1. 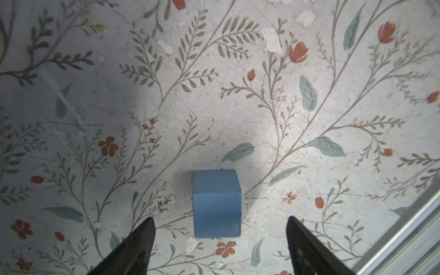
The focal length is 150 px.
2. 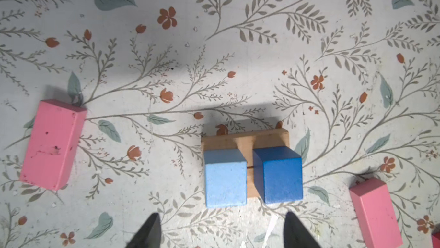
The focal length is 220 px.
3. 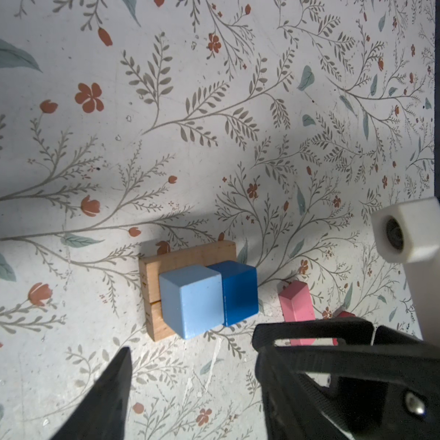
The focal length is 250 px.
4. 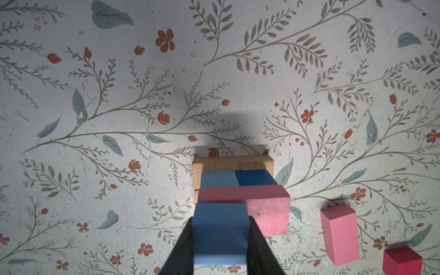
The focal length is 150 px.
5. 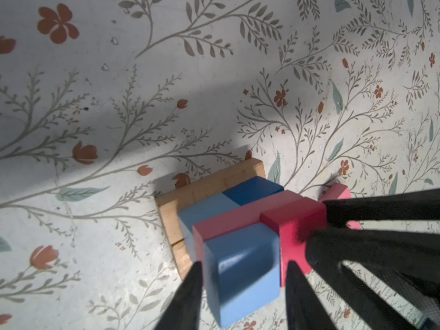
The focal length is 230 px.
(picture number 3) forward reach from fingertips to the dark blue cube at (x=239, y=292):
2.4 inches
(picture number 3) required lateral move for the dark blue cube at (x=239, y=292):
right
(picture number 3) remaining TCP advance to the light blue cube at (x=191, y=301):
1.8 inches
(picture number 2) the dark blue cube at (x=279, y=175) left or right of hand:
right
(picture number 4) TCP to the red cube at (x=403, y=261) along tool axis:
1.4 inches
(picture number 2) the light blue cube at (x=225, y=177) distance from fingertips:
2.3 inches
